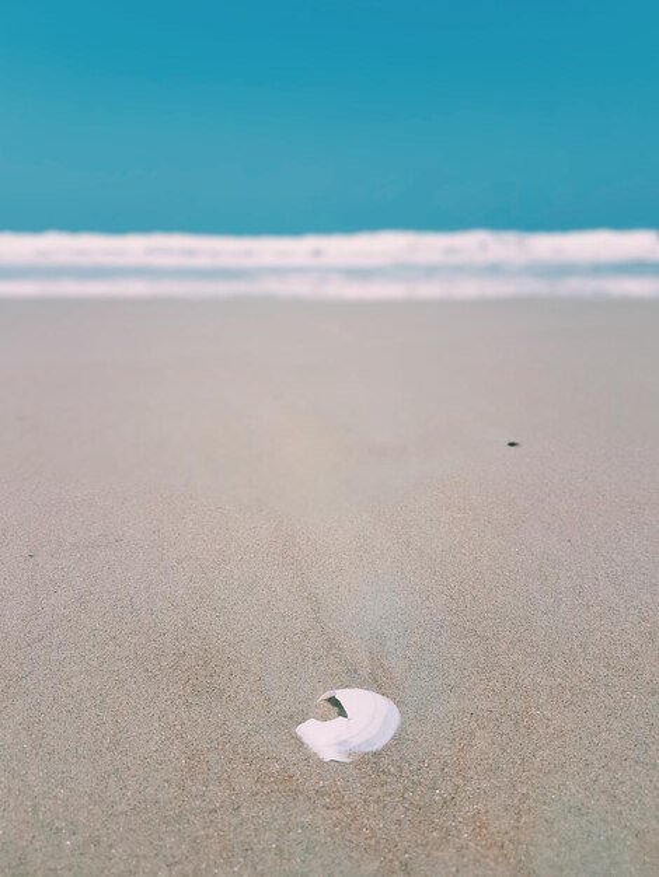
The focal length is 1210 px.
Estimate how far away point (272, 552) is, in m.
0.87
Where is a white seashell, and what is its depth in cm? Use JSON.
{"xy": [352, 727], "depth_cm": 66.5}
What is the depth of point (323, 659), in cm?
72.9
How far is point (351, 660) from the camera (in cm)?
72.8
